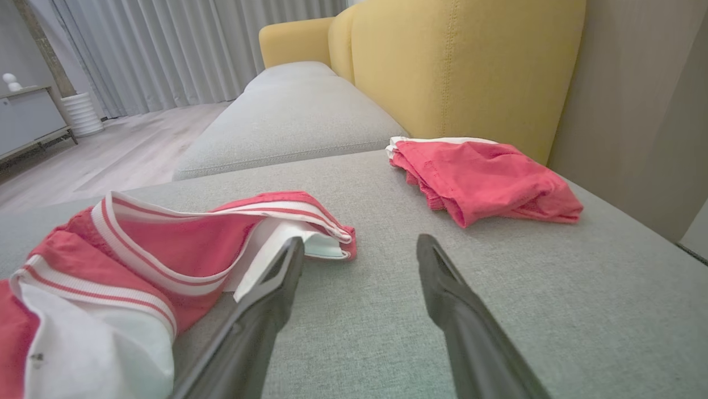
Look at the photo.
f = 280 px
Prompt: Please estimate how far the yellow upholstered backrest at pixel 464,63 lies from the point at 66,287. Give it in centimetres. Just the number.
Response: 62.2

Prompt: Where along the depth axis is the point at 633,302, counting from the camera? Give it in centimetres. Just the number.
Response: 17.7

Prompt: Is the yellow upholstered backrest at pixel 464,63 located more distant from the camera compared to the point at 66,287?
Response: Yep

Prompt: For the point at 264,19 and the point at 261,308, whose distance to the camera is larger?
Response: point at 264,19

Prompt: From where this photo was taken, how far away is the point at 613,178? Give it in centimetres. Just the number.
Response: 52.8

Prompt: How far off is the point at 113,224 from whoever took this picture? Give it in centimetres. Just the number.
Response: 15.9

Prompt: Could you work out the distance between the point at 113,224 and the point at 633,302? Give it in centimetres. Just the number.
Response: 33.6

